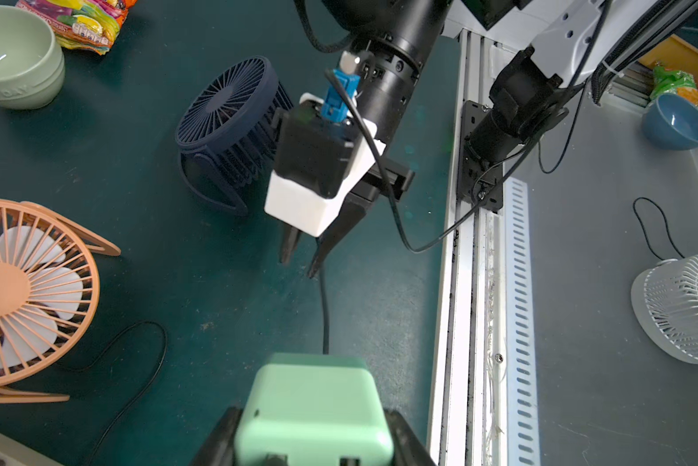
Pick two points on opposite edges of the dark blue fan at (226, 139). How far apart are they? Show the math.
True size ≈ 16.3 cm
Edges: (199, 197), (265, 58)
Apparent size = sqrt((265 - 199)^2 + (197 - 58)^2) = 154 px
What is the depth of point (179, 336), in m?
0.305
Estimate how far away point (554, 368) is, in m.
0.370
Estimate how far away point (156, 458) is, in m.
0.266
